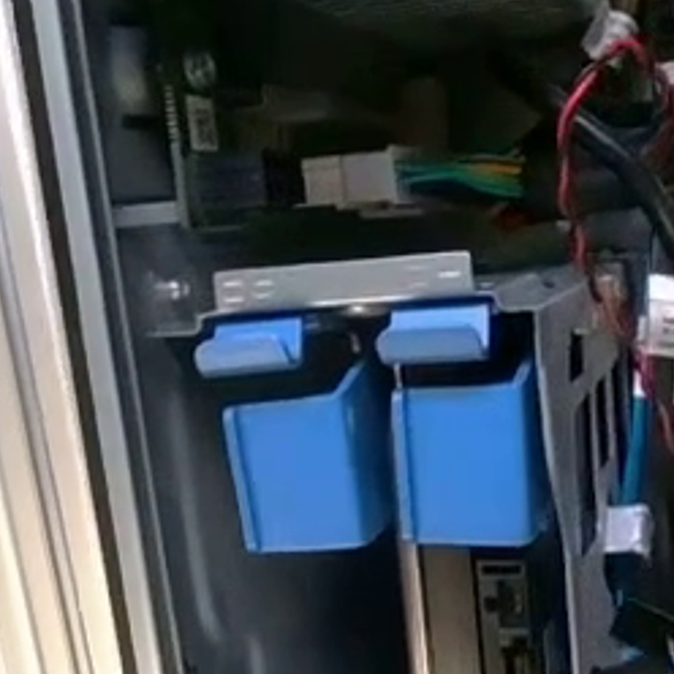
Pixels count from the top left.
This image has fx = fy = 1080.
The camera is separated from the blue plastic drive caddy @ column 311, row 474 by 7.2 inches.
